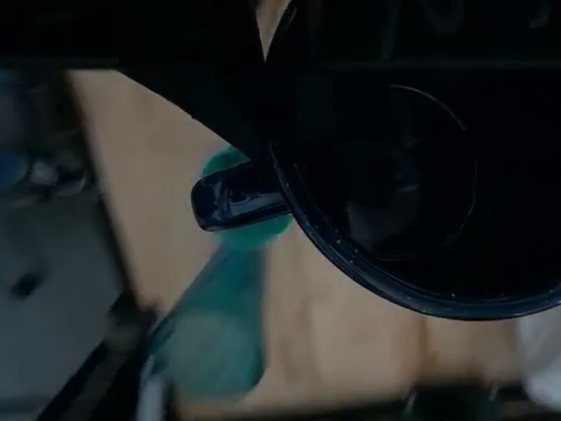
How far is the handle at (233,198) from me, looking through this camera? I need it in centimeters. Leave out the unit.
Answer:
12.1
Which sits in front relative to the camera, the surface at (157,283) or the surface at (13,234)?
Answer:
surface at (157,283)
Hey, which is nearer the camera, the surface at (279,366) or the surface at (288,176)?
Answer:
surface at (288,176)
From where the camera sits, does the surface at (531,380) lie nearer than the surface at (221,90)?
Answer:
no
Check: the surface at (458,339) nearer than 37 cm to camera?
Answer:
no
